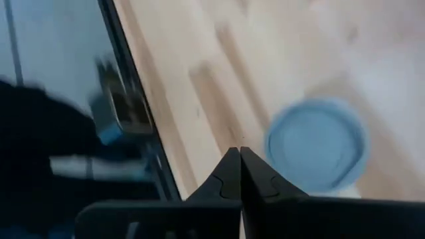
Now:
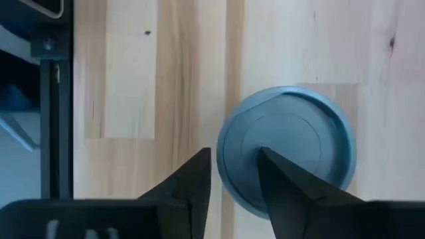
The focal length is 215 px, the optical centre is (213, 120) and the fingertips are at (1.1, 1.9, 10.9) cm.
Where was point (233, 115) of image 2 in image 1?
[267, 133]
